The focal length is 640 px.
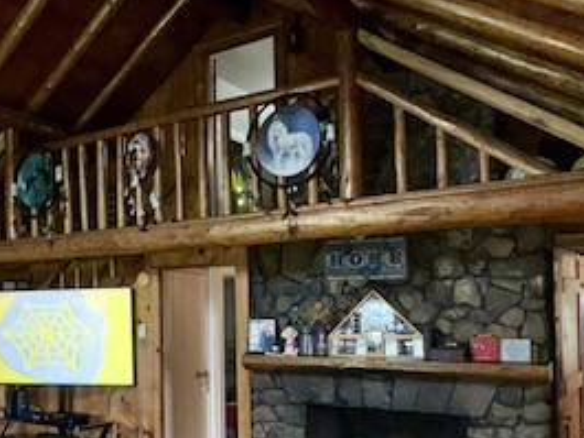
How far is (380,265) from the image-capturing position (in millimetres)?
4770

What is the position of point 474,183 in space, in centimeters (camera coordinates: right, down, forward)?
(101, -18, 420)

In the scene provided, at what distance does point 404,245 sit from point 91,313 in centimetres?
270

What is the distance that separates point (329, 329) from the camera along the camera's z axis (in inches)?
194

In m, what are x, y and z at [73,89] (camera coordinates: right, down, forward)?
(-2.07, -1.23, 5.94)

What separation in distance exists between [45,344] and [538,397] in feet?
13.2

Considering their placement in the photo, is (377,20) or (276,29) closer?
(377,20)

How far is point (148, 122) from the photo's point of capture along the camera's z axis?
5.19 meters

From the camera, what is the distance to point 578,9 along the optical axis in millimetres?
2963

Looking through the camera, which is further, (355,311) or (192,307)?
(192,307)

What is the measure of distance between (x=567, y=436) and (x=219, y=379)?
3.09 m

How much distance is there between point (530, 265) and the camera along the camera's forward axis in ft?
14.8

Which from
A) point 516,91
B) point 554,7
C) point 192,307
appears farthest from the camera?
point 192,307

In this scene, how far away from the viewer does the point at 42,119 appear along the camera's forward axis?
590 centimetres

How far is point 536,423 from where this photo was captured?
173 inches

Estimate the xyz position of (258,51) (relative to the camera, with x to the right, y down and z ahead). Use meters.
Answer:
(-0.37, -1.52, 6.28)

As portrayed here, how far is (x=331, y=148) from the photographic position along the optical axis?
4604 mm

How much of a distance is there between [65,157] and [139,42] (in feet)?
4.06

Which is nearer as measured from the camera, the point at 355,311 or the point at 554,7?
the point at 554,7

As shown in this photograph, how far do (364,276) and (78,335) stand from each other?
8.52 ft

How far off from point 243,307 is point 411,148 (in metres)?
1.75

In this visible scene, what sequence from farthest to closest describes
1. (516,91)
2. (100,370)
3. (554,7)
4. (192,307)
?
(192,307) → (100,370) → (516,91) → (554,7)

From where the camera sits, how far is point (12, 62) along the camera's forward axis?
5.27 meters
